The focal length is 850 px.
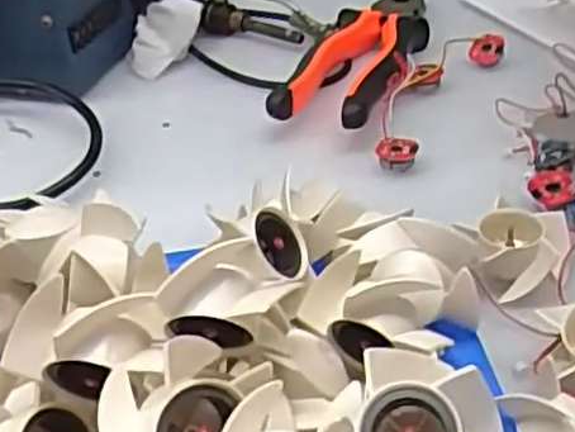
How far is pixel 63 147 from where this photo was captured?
17.18 inches

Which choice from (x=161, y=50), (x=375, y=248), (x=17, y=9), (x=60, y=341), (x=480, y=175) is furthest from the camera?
(x=161, y=50)

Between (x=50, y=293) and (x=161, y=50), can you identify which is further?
(x=161, y=50)

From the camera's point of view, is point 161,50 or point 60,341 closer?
point 60,341

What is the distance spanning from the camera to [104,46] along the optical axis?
18.90 inches

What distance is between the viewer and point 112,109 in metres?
0.46

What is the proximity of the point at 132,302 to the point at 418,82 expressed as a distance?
272mm

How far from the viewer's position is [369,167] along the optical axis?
39.7cm

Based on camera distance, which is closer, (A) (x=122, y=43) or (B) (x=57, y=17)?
(B) (x=57, y=17)

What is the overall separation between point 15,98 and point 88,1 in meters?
0.07

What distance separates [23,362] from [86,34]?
289 mm

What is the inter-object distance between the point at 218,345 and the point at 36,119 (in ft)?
0.93

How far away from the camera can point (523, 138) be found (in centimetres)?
39.2

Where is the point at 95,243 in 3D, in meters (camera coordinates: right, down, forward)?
(-0.056, 0.008, 0.252)

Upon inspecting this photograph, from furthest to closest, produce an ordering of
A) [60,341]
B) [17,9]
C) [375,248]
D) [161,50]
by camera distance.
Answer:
[161,50] > [17,9] > [375,248] > [60,341]

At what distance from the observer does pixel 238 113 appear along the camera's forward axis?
1.440 feet

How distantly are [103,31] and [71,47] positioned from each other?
0.02 m

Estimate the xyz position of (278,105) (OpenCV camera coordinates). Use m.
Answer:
(-0.005, -0.054, 0.412)

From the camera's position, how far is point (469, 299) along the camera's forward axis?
0.861 feet

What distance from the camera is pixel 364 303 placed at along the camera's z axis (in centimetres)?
24.2

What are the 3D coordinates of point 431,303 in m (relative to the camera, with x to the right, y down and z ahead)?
(0.043, 0.026, 0.256)

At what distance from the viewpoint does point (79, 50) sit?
46.7cm

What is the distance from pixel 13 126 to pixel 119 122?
0.06 meters
